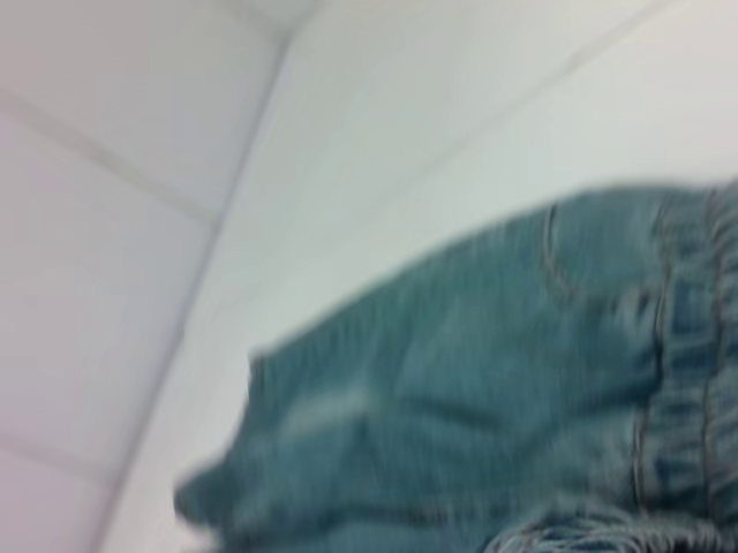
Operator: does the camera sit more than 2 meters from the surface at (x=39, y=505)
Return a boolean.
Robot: false
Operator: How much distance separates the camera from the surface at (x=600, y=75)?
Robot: 0.422 meters
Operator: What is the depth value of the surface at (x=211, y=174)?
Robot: 1.102 meters
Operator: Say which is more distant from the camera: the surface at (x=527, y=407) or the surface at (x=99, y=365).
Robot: the surface at (x=99, y=365)
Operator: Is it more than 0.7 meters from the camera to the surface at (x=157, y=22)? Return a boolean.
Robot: true
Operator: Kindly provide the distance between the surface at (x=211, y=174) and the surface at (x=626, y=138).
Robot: 0.830 meters
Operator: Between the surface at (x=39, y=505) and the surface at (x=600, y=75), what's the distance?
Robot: 0.802 meters
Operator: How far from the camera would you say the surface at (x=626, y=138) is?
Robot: 0.376 meters
